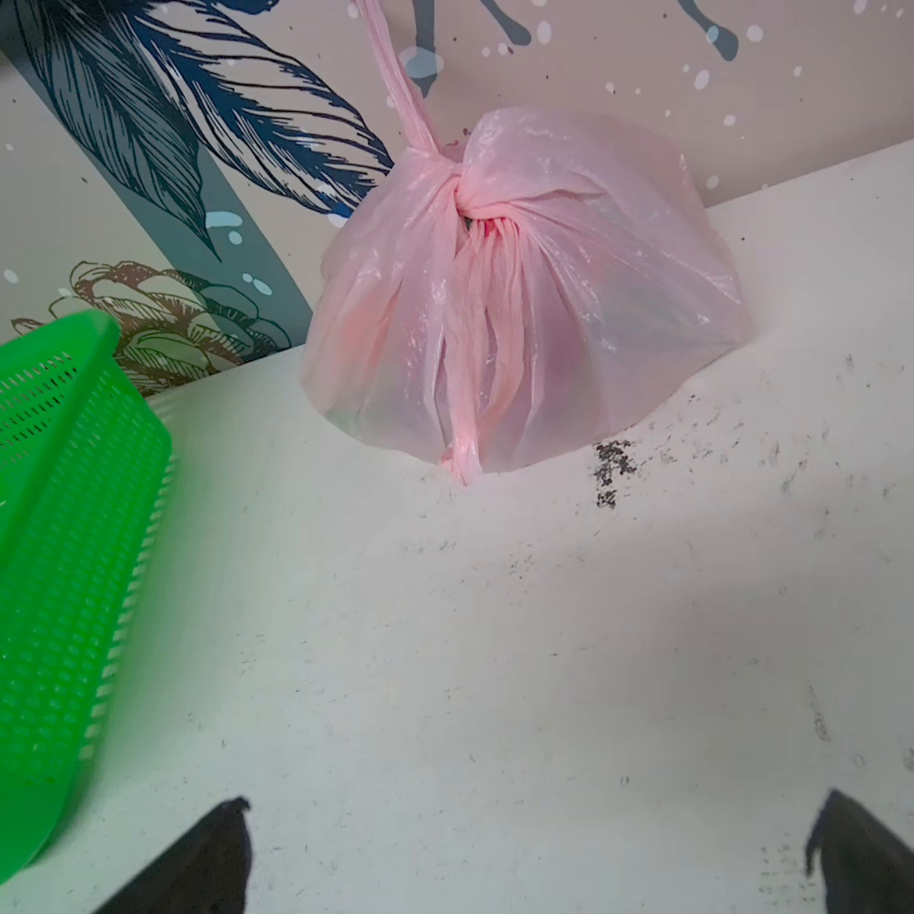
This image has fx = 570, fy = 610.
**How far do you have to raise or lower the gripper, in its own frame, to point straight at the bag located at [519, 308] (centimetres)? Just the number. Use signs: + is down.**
-4.0

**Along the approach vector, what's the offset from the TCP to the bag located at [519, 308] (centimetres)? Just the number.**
22.9

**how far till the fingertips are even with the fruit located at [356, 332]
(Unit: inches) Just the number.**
11.5

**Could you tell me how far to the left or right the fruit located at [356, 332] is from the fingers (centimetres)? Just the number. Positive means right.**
-10.5

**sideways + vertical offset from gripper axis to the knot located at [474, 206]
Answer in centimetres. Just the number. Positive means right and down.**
(-2.9, -8.1)

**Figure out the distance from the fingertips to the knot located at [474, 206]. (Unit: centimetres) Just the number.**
28.7

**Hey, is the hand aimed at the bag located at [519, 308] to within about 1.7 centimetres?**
no

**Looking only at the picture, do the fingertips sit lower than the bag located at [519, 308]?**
yes

